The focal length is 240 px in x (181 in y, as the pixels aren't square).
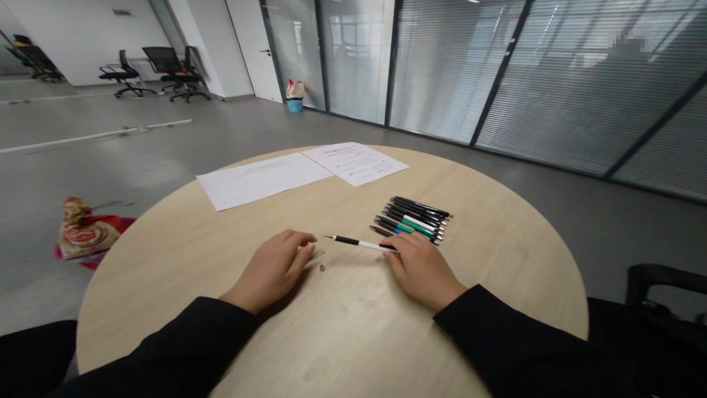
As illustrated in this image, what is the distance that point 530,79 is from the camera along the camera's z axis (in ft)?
10.434

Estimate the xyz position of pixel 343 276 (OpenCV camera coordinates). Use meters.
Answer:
(-0.015, 0.161, 0.408)

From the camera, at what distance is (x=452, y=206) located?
0.545m

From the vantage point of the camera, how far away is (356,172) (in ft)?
2.208

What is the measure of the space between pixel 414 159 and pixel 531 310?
566 millimetres

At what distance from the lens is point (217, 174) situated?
66.7 centimetres

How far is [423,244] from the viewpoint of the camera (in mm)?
359

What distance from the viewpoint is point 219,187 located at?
2.013ft

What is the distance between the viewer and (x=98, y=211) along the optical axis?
110.8 centimetres

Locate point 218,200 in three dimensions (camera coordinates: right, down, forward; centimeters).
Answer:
(-30.4, 0.1, 56.8)

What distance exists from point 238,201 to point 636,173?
2.974 m

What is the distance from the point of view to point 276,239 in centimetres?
37.9

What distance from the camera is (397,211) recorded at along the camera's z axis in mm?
534

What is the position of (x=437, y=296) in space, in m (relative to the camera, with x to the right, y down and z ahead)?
(0.106, 0.159, 0.316)

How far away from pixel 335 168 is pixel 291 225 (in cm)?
27.7
